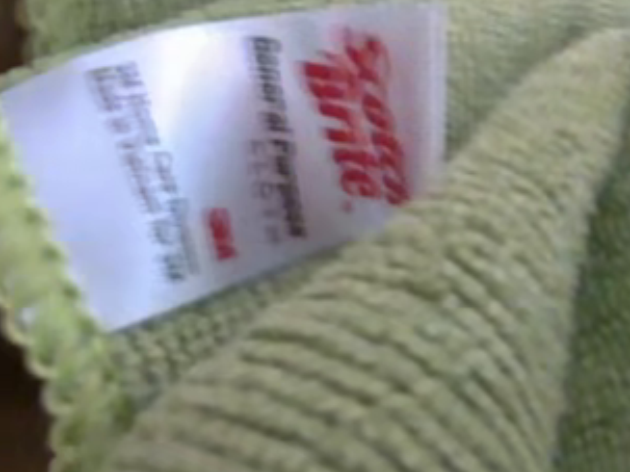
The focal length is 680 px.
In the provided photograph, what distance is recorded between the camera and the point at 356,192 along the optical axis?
0.090 meters

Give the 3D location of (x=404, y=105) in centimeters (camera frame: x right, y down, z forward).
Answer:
(1.2, -1.7, 9.2)

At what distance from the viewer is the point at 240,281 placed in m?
0.082

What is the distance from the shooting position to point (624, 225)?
0.081 meters

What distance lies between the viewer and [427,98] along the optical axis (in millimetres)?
93

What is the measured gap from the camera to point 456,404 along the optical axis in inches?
2.33

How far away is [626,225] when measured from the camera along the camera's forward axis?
0.265 feet

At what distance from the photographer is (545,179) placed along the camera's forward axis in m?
0.077

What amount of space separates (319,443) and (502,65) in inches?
2.90

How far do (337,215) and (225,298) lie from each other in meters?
0.019

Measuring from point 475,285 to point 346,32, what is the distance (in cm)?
4.1

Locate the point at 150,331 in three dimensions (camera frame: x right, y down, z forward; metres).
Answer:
(-0.019, 0.011, 0.077)

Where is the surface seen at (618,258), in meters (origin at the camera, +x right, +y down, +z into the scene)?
(0.035, 0.003, 0.080)

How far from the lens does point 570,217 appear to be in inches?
2.97

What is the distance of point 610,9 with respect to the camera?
119mm
